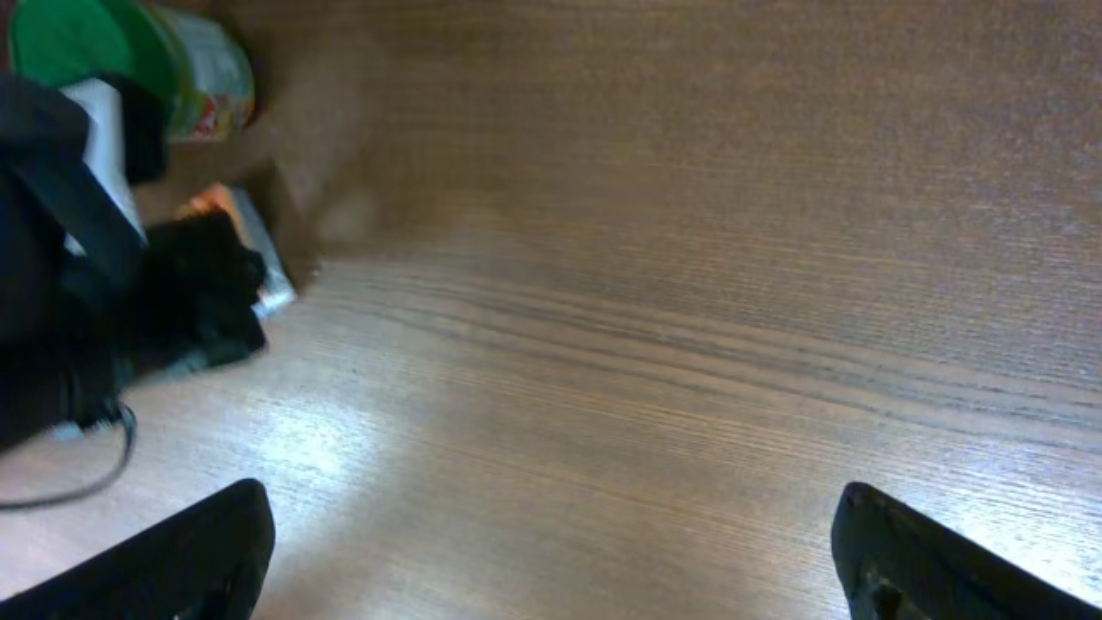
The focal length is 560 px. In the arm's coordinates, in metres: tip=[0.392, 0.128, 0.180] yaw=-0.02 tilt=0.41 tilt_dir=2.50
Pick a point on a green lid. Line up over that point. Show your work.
Green lid: at (78, 40)
Where the gripper would land: (679, 312)
Error right in the picture ≈ -0.267 m
Error up in the picture ≈ 0.123 m
Picture right, in the arm's axes = (cos(yaw), sin(yaw)) = (cos(-0.02), sin(-0.02)) = (1.000, -0.020)
Picture up, in the arm's axes = (-sin(yaw), cos(yaw)) = (0.020, 1.000)
Move = error right * picture right + error up * picture up = -0.267 * (1.000, -0.020) + 0.123 * (0.020, 1.000) = (-0.265, 0.128) m
Target = tip + move = (0.392, 0.128) + (-0.265, 0.128) = (0.127, 0.256) m
Distance to move = sqrt((-0.265)^2 + 0.128^2) = 0.294 m
Lined up before moving (within 0.02 m)? 0.294 >= 0.02, so no
